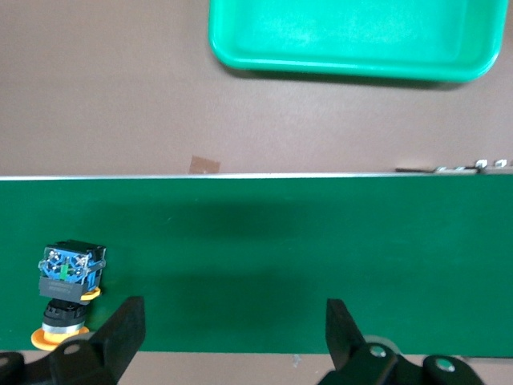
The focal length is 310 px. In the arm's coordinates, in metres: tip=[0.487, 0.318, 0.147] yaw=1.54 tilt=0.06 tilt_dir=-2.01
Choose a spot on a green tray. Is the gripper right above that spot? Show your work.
Green tray: at (446, 40)
Spot straight below the gripper: (249, 259)
Offset right in the picture ≈ 0.181 m
Offset up in the picture ≈ 0.189 m
Picture right, in the arm's axes = (cos(yaw), sin(yaw)) = (cos(1.54), sin(1.54)) = (0.031, 1.000)
Picture up, in the arm's axes = (-sin(yaw), cos(yaw)) = (-1.000, 0.031)
Move = offset right * picture right + offset up * picture up = 0.181 * (0.031, 1.000) + 0.189 * (-1.000, 0.031) = (-0.183, 0.187) m
Target = tip + move = (0.487, 0.318) + (-0.183, 0.187) = (0.304, 0.505) m
Length of the move = sqrt((-0.183)^2 + 0.187^2) = 0.262 m
Lined up (within 0.02 m)? 0.262 >= 0.02, so no
